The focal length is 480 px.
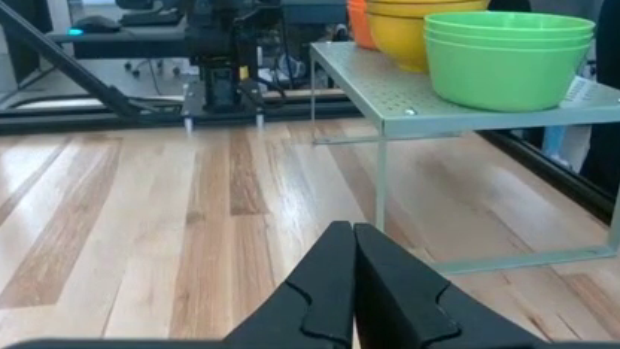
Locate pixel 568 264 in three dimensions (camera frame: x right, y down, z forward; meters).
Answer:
(0.217, 0.076, 0.406)

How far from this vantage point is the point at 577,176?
522 millimetres

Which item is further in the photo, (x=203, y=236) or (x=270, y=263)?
(x=203, y=236)

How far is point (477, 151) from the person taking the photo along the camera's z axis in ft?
2.08

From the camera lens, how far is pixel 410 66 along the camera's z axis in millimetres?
461

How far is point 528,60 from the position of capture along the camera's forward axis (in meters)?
0.31

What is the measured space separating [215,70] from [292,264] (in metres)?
0.40

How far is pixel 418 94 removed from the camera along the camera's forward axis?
15.34 inches

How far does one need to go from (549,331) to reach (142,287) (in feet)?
0.99

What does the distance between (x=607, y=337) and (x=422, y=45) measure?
10.55 inches

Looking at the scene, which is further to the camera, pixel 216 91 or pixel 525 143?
pixel 216 91

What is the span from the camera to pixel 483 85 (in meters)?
0.33

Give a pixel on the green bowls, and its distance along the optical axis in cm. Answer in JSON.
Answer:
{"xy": [511, 60], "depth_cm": 31.3}

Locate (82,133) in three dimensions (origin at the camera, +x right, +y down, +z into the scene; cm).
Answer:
(-33.3, -6.0, 70.5)

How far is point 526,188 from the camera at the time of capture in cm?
53.8

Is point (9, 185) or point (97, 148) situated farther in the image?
point (97, 148)

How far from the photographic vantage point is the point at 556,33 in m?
0.31

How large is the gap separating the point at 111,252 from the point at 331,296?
0.40 m
